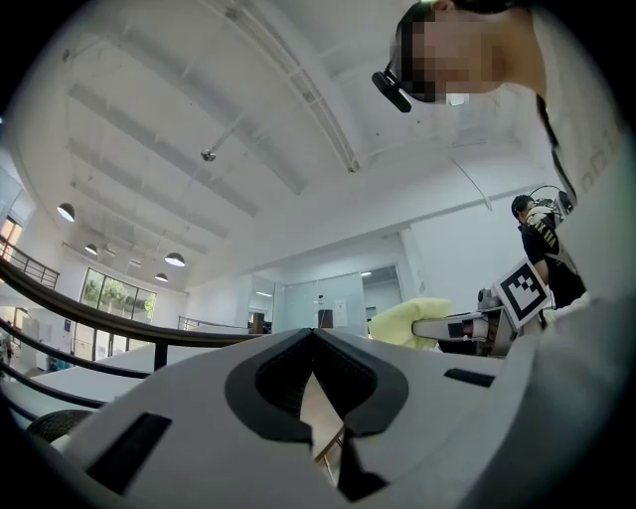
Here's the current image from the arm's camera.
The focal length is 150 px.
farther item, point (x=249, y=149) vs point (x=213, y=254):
point (x=213, y=254)
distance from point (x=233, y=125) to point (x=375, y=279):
514 centimetres
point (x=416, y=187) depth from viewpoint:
189 centimetres
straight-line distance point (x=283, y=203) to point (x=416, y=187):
271 centimetres
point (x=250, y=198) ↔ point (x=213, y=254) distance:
269 centimetres
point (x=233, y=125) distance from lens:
178 centimetres
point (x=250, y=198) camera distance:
344 centimetres
